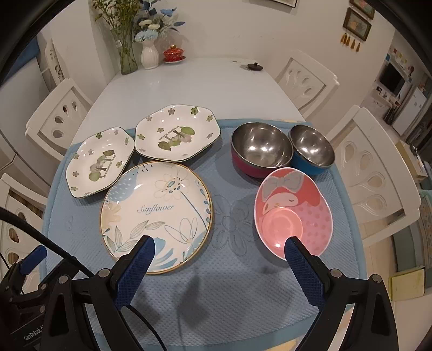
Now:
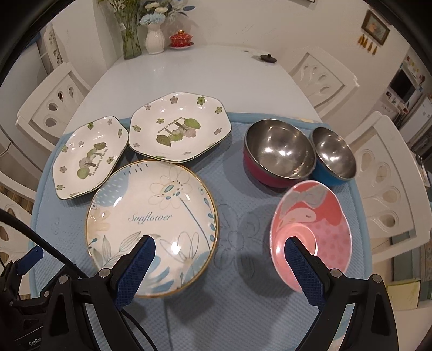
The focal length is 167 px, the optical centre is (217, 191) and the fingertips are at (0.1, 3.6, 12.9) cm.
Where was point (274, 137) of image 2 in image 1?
[256, 136]
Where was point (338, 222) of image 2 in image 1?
[317, 203]
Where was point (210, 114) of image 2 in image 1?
[202, 122]
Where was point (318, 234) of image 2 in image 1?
[302, 215]
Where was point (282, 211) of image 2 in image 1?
[263, 194]
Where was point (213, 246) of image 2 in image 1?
[209, 225]
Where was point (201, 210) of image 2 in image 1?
[198, 199]
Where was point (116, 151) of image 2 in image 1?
[124, 156]
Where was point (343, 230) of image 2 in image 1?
[323, 209]
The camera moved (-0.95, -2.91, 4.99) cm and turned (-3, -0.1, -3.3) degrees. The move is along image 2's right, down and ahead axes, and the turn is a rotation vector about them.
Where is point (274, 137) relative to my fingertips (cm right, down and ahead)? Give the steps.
In image 1: (256, 136)
Lens distortion: small
With the camera's turn undone = (256, 136) rotated by (3, 0.1, 3.3) degrees = (260, 129)
Disparity in x = 260 - 274 = -14 px
Pixels from centre = 260 - 217 = 43 px
Depth = (focal length * move right - pixels from centre * move ahead) / disparity = (167 * (-0.95) - 43 * 4.99) / (-14) = (-158.65 - 214.57) / (-14) = -373.22 / (-14) = 26.7 cm
Right of the camera: about 9.9 cm
Down from the camera: about -9.5 cm
From the fingertips = (right, down, depth) - fingertips = (9.9, -9.5, 26.7) - (0.1, 3.6, 12.9) = (9.8, -13.1, 13.8) cm
Between the fingers? no
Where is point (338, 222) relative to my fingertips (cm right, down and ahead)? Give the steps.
In image 1: (317, 203)
Lens distortion: too large to triangulate
Estimated depth: about 19.4 cm
Right of the camera: about 17.8 cm
Down from the camera: about 4.6 cm
From the fingertips = (right, down, depth) - fingertips = (17.8, 4.6, 19.4) - (0.1, 3.6, 12.9) = (17.7, 1.0, 6.5) cm
Between the fingers? no
